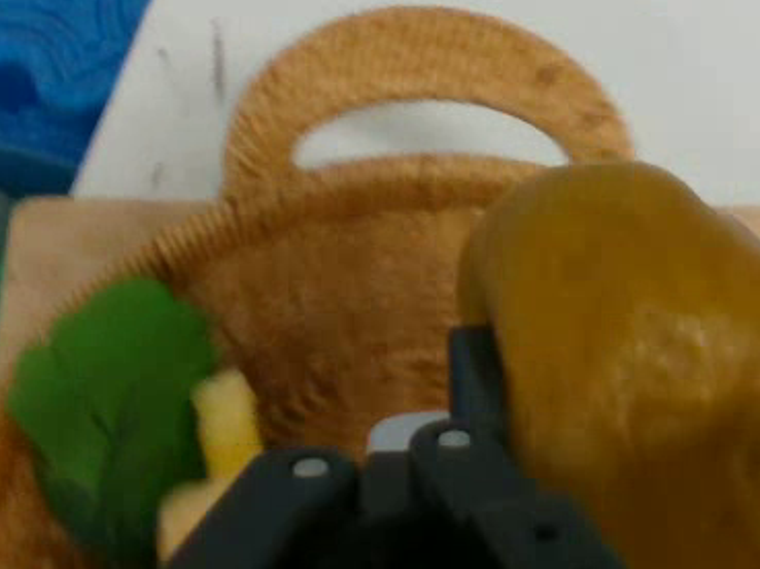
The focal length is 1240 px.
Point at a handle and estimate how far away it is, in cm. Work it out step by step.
Location: (392, 52)
Opposite edges: (238, 108), (587, 75)
Size in pixels = √((587 - 238)² + (108 - 75)²) = 351 px
True size ≈ 8.6 cm
Depth = focal length × true size / size in pixels = 1240 × 8.6 / 351 = 30.4 cm
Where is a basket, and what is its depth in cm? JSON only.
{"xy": [320, 269], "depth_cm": 35.3}
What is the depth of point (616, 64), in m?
0.432
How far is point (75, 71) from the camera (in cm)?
49.9
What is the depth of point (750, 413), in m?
0.161
